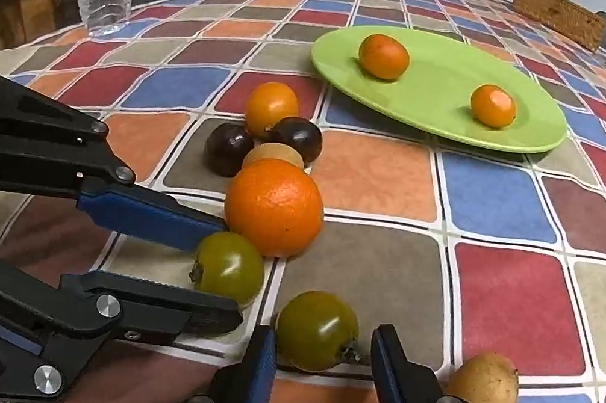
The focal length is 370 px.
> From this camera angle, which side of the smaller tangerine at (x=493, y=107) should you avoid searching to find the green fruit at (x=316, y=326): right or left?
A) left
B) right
B
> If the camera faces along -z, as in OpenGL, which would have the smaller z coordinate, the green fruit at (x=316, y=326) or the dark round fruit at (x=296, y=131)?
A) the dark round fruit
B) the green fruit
A
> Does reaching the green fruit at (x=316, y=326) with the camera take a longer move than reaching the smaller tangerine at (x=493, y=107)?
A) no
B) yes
A
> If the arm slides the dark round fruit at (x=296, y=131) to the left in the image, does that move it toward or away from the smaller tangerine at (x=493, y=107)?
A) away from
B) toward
A
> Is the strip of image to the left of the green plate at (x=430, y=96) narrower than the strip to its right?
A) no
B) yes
A
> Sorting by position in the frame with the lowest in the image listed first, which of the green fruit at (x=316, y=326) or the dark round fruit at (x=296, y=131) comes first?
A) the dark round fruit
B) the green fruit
B
